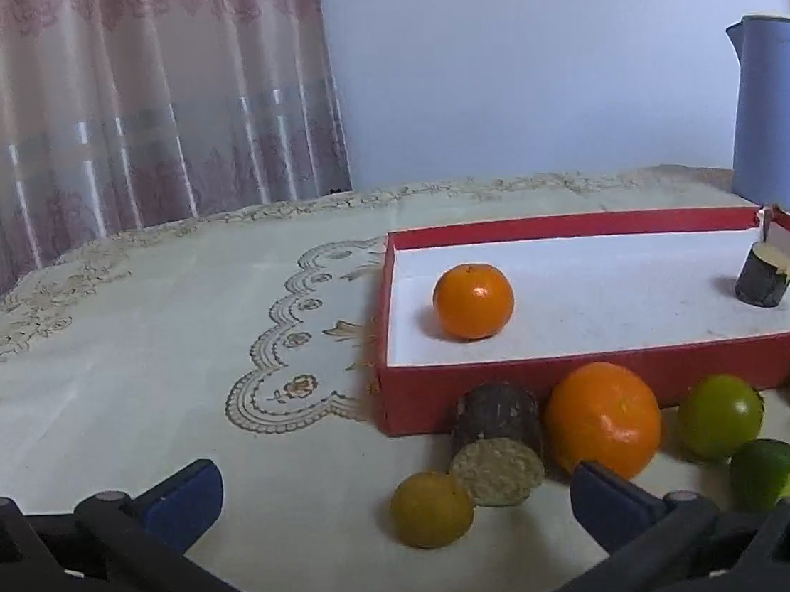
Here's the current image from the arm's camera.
From the image, the width of the small yellow fruit seen at (430, 508) is estimated at 26 millimetres.
The distance from the camera to the patterned cloth seen at (129, 361) is 314 millimetres.
Comparing the green fruit seen at (722, 409) with the tray seen at (635, 291), the nearer to the camera is the green fruit.
